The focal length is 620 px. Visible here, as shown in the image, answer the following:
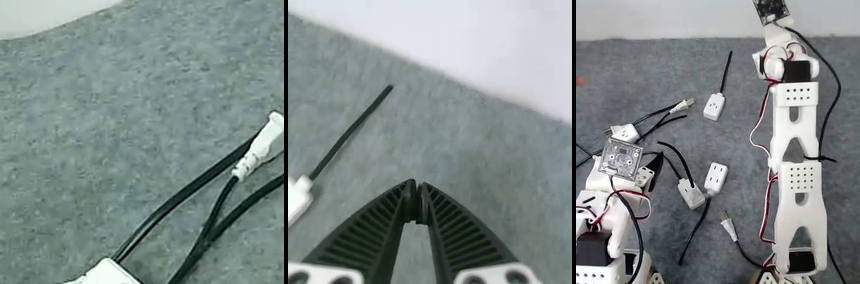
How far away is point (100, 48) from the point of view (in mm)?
445

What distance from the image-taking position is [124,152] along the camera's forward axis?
14.49 inches

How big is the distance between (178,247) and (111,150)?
87 mm

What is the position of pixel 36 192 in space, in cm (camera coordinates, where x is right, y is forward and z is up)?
(-6.2, 36.9, -3.0)

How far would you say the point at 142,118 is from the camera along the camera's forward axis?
0.38 metres

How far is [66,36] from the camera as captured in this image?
0.47 metres

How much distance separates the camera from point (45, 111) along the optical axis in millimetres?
417

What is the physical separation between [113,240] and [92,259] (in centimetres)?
1.5

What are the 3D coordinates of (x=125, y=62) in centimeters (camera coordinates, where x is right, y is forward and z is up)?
(-1.1, 42.6, 5.3)

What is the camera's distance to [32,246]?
34.2cm

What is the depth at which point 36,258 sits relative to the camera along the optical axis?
335 mm

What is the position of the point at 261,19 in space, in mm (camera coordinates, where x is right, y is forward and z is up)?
(79, 411, 80)

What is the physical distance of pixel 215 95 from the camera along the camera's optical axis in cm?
37.6

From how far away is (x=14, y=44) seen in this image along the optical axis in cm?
48.3

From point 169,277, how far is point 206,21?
19.9 cm

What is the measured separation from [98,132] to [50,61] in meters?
0.09

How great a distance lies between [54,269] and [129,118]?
0.355 ft
